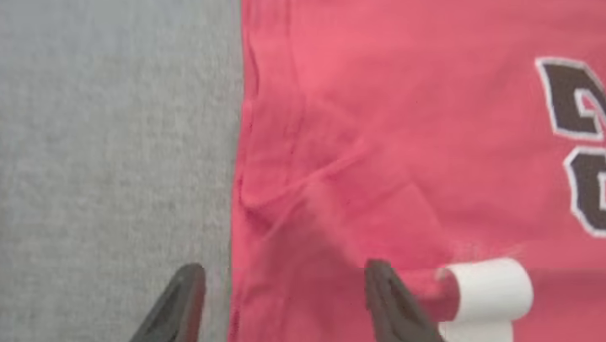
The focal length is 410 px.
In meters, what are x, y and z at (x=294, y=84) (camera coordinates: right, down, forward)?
(-0.004, -0.034, 0.170)

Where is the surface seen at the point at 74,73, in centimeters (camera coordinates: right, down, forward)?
(-8.2, -3.5, 15.0)

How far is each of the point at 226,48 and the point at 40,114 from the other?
0.07 m

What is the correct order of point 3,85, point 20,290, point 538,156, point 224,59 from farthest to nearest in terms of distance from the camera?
point 538,156 → point 224,59 → point 3,85 → point 20,290

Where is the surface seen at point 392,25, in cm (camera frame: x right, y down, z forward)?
(4.1, -6.7, 20.6)

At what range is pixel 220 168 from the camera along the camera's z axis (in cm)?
14.7

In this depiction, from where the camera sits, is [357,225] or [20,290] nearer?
[20,290]

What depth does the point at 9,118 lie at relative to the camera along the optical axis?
0.443 ft

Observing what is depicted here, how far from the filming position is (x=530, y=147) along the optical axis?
0.19 m

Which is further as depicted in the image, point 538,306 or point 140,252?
point 538,306

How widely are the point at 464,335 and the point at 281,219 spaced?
6.7cm

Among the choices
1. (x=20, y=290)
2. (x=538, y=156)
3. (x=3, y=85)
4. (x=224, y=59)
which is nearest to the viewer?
(x=20, y=290)

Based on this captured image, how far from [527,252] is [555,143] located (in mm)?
62

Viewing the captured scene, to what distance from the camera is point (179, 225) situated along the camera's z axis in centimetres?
13.4

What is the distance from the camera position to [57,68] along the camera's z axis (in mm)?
149

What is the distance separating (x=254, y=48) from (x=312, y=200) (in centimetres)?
7.6

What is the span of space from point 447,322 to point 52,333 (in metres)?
0.12

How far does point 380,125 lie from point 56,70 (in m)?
0.12

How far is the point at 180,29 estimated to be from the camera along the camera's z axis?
0.17 meters

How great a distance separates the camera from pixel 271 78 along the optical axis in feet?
0.56

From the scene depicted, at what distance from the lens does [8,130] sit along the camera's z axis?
13.3 centimetres

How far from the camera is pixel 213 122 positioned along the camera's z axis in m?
0.15

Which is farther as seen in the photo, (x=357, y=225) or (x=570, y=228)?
(x=570, y=228)
